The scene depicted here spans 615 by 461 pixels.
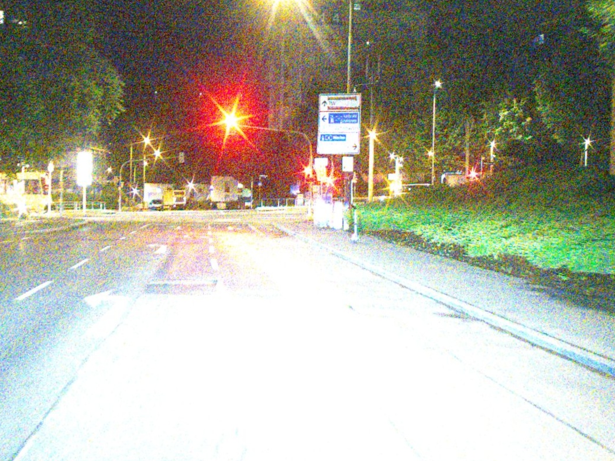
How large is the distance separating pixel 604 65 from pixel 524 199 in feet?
41.6

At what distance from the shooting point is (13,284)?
15375 mm

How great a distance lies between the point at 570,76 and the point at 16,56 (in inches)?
1448

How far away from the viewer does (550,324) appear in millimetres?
11722

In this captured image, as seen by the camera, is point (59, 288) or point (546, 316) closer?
point (546, 316)

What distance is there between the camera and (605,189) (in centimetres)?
2415

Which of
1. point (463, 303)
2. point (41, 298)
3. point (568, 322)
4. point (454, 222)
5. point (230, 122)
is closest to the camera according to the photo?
point (568, 322)

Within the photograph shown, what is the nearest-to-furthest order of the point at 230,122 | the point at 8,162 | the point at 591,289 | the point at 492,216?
the point at 591,289 < the point at 492,216 < the point at 8,162 < the point at 230,122

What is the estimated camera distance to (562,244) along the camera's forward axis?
1848 centimetres

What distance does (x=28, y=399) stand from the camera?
6.98 m

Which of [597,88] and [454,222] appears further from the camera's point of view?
[597,88]

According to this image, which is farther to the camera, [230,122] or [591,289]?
[230,122]

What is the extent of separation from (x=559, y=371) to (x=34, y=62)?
3691 cm

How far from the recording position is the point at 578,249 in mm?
17418

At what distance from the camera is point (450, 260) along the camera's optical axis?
73.8 ft

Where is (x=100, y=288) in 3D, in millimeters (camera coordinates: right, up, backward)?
(-3335, -879, -15220)

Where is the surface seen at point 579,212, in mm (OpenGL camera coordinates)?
(6380, 416, -22297)

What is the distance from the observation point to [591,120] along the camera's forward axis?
5925cm

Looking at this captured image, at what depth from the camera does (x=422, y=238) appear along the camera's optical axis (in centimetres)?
2923

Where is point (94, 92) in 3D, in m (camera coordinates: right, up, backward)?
(-8.68, 5.38, -38.29)

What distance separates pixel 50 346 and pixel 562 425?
16.6ft

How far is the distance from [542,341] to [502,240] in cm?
1121

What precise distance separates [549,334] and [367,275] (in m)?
8.64
